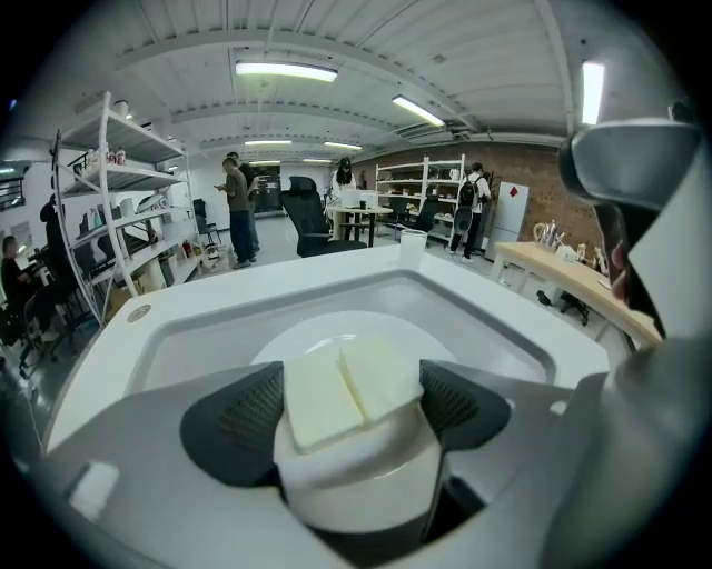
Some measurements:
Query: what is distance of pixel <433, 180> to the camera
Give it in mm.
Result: Approximately 2399 millimetres
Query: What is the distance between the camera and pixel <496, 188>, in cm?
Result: Approximately 178.6 centimetres
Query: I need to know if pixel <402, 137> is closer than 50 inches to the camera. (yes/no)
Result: No
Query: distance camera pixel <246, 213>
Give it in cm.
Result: Approximately 153.5 centimetres
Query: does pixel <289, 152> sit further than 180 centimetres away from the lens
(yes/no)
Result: Yes
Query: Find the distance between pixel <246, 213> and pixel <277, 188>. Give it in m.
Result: Approximately 3.126 metres
